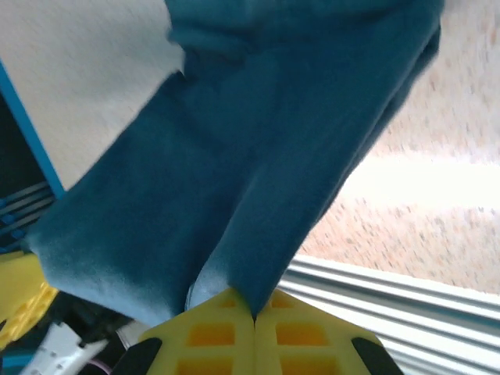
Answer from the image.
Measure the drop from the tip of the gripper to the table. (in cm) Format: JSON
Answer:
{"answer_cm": 18.9}
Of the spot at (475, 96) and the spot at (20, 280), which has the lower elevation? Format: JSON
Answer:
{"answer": "spot at (475, 96)"}
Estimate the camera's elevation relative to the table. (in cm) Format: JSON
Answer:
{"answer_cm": 24.2}
